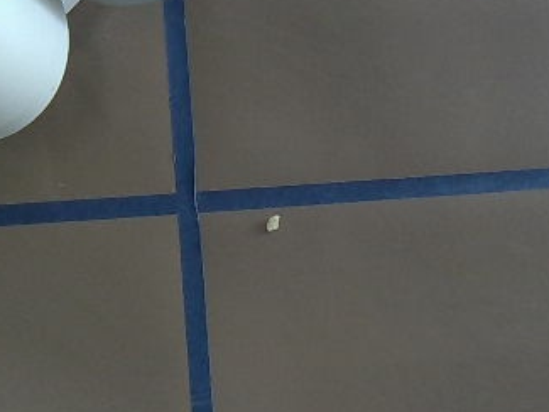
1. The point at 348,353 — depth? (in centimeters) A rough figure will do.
Approx. 36 cm.
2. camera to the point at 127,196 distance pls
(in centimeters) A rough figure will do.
Approx. 36 cm.
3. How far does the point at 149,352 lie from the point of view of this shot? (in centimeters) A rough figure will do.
Approx. 36 cm.
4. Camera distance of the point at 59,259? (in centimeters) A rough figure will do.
Approx. 36 cm.
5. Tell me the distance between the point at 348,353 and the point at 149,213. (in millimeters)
Approx. 112 mm.
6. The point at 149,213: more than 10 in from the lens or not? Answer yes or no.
Yes.
